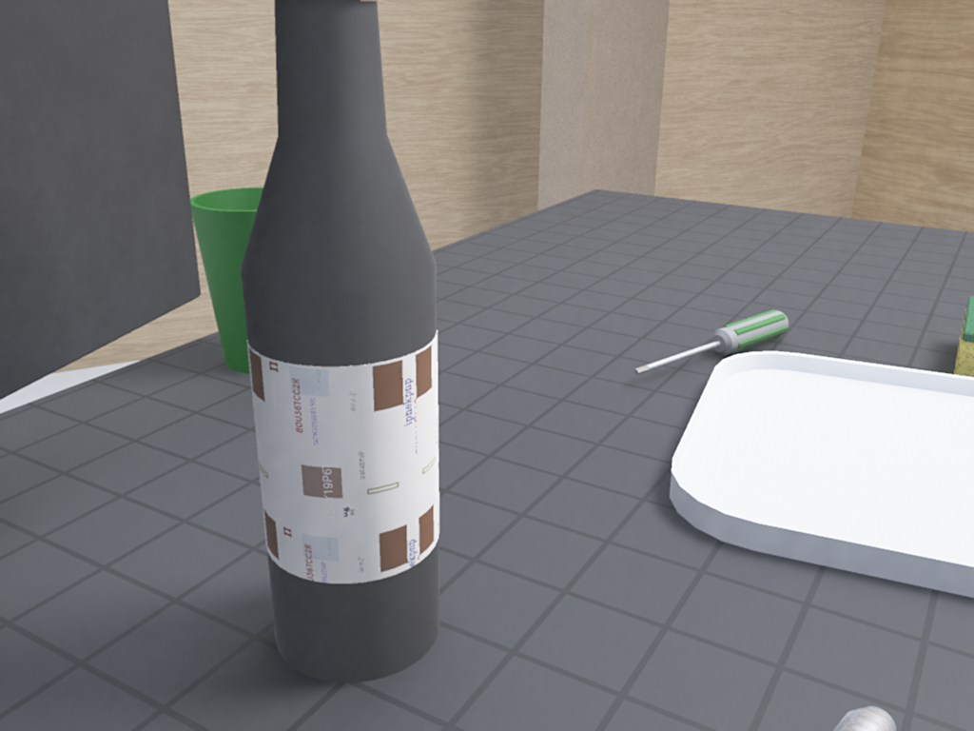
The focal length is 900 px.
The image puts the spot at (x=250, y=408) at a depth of 50.9 cm.
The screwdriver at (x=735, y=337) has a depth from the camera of 58.6 cm.
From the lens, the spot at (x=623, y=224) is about 95.7 cm away.
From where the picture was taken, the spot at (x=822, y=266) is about 80.8 cm away.
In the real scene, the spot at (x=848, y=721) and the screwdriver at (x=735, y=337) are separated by 34.5 cm, point to point.
